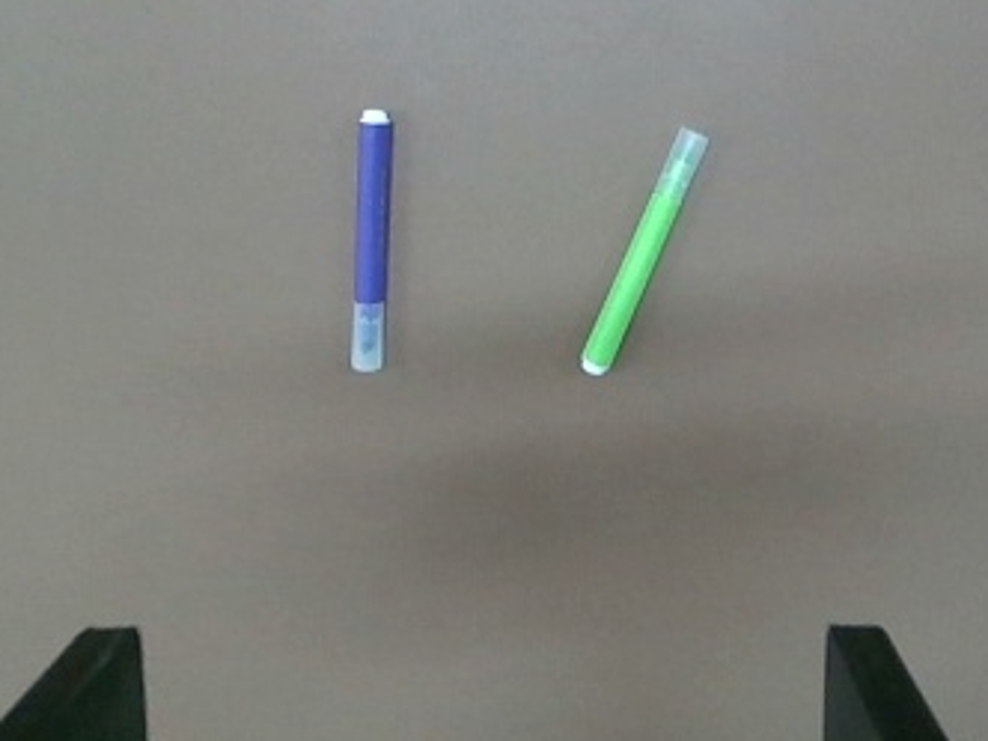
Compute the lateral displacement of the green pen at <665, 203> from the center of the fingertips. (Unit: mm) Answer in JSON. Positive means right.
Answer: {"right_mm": 61}
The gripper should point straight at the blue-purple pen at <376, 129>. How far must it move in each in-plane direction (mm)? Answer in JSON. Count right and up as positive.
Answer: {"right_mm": -81, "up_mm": 70}
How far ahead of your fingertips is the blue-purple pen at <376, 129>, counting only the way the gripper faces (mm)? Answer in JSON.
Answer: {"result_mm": 411}
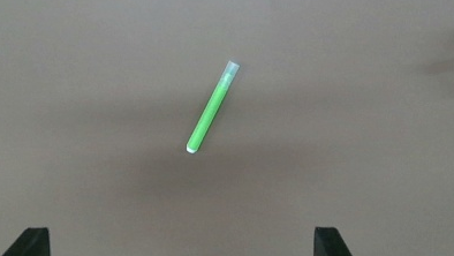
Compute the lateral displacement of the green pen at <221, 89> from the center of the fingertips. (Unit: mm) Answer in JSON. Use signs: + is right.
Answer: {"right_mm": 23}
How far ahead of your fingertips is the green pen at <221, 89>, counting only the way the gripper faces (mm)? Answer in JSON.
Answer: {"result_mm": 413}
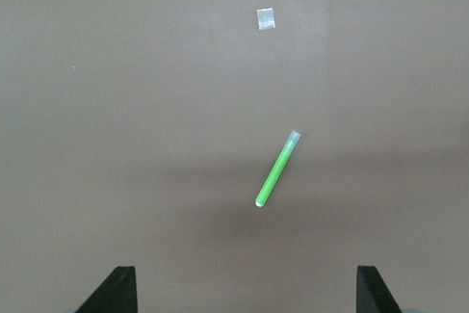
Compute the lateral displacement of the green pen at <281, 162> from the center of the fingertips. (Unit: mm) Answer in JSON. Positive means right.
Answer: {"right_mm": 26}
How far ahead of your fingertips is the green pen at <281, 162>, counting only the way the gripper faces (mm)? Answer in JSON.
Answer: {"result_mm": 414}
